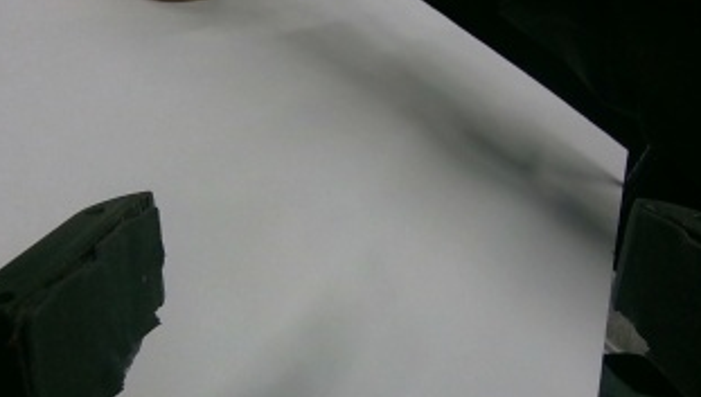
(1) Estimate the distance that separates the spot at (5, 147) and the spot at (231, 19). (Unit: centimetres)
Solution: 18.1 centimetres.
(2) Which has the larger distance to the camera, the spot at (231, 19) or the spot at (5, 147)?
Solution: The spot at (231, 19).
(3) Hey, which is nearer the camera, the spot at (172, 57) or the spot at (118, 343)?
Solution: The spot at (118, 343).
